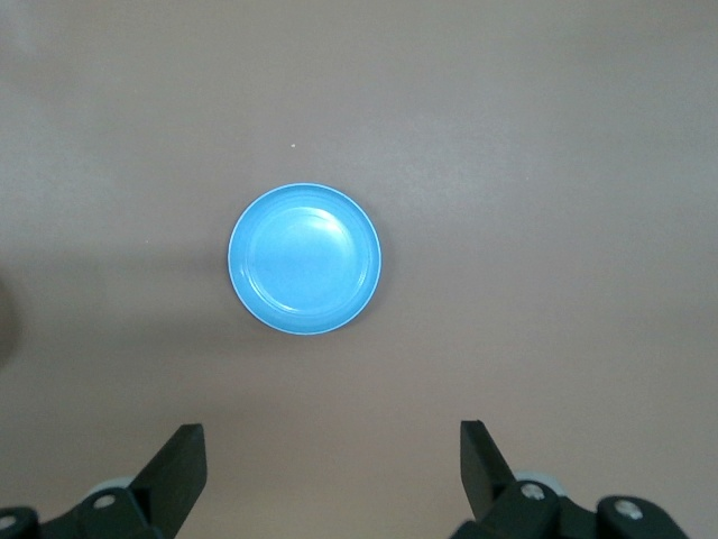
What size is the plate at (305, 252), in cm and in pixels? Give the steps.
Physical span ≈ 19.6 cm
Edges: (228, 258), (380, 258)
Apparent span = 380 - 228 = 152 px
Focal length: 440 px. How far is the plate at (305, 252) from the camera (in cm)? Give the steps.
Distance from the camera = focal length × physical span / apparent span = 440 × 19.6 / 152 = 56.7 cm
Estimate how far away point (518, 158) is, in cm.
56.9
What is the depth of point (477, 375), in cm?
60.7
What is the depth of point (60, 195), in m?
0.554
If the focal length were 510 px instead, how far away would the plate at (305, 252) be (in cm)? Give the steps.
Distance from the camera = focal length × physical span / apparent span = 510 × 19.6 / 152 = 65.8 cm
